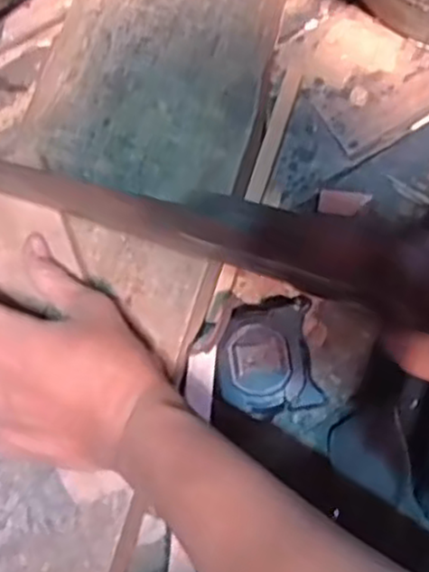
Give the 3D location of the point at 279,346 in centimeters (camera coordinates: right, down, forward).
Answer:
(4.2, 3.9, 46.0)

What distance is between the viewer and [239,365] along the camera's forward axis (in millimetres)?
457

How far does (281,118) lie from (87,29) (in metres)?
0.15

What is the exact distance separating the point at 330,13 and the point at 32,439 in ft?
1.27

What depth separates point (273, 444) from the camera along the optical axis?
0.48 meters

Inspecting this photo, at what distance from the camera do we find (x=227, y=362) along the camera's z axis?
1.502 ft

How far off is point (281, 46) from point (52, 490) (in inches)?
14.01

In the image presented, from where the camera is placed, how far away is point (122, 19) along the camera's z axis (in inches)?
18.50

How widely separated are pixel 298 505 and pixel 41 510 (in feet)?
0.62

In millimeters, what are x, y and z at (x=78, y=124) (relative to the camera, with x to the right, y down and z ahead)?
(-83, -99, 457)

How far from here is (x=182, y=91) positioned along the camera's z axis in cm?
45.8

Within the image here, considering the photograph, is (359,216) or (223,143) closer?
(223,143)

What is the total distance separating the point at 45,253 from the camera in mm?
410

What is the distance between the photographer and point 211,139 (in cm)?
44.9

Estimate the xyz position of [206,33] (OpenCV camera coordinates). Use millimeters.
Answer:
(-4, -162, 466)

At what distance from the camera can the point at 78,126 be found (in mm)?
457

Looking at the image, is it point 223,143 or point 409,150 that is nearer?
point 223,143

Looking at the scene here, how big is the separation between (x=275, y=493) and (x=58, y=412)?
4.99 inches

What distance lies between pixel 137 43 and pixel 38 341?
21.6 centimetres

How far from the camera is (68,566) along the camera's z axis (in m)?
0.40
